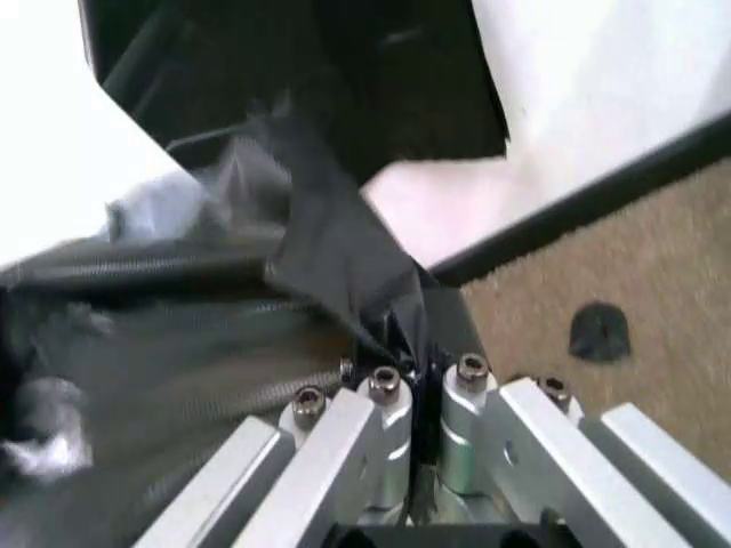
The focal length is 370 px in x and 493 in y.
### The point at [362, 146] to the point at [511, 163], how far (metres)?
Close to 0.174 m.

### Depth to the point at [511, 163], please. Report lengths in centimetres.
It's 41.6 cm away.

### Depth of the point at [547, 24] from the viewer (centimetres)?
It's 33.3 cm away.

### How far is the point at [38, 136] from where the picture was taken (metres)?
About 0.392 m.

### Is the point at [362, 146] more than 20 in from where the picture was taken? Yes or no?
no

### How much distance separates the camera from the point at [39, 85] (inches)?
It's roughly 14.2 in from the lens.

